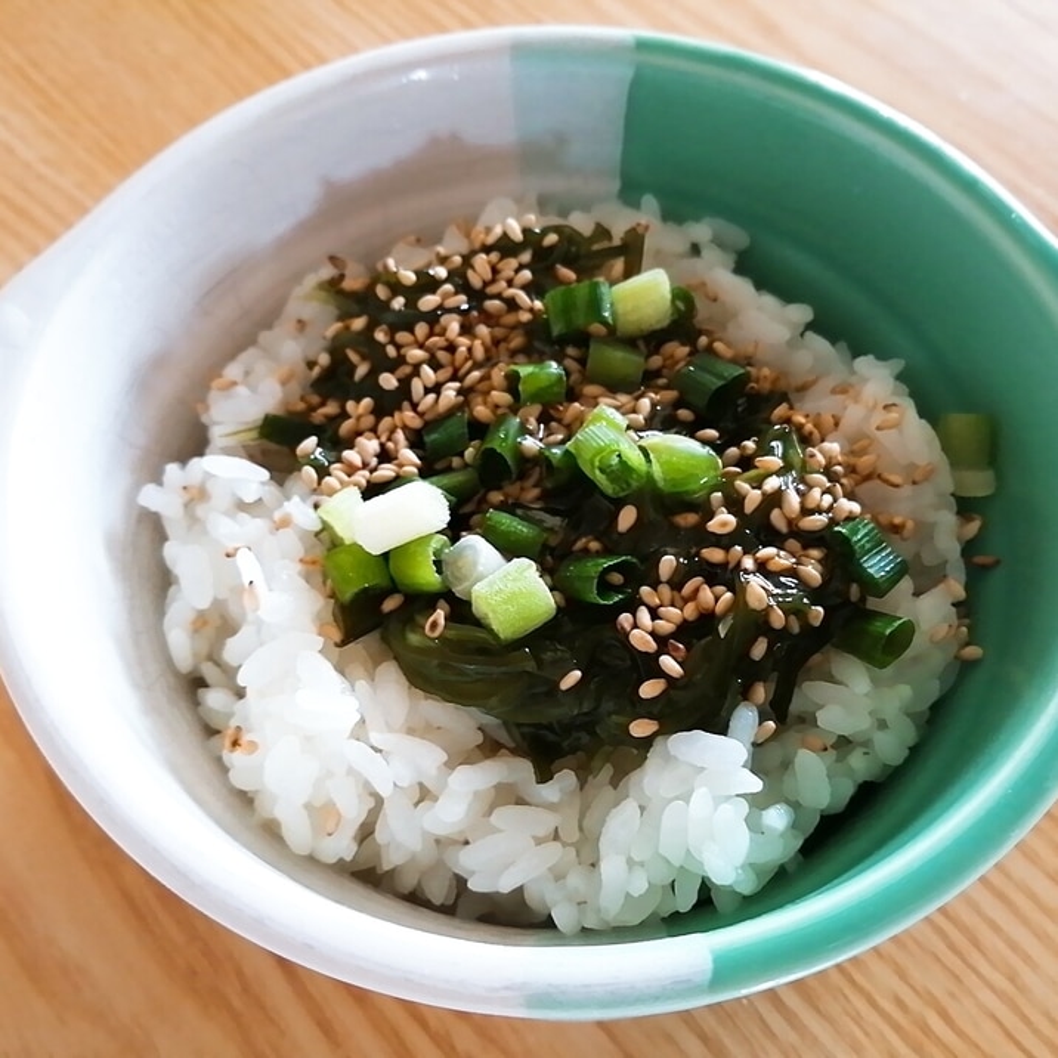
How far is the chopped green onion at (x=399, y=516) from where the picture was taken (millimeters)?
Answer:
about 226 millimeters
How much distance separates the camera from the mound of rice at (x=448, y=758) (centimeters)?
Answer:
about 22.7 centimeters
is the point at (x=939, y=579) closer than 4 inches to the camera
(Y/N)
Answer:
N
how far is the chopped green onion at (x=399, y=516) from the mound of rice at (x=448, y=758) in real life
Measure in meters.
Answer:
about 0.030 meters
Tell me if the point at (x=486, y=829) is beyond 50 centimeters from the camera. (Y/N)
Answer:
N
